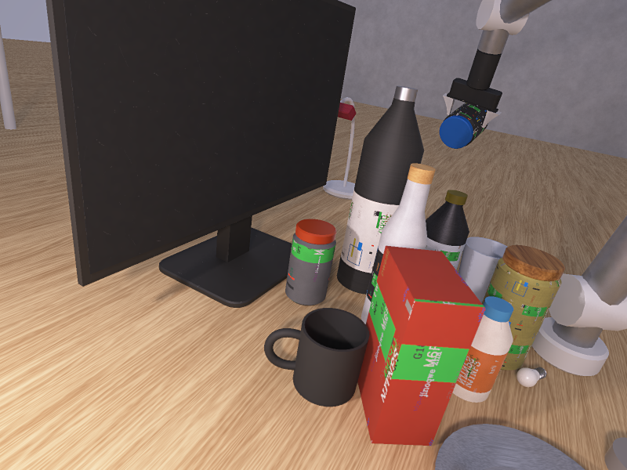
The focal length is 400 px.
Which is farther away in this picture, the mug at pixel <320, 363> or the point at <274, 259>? the point at <274, 259>
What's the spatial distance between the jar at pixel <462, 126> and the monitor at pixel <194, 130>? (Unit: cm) 66.5 centimeters
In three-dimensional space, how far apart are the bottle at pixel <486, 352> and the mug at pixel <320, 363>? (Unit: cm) 18.2 centimeters
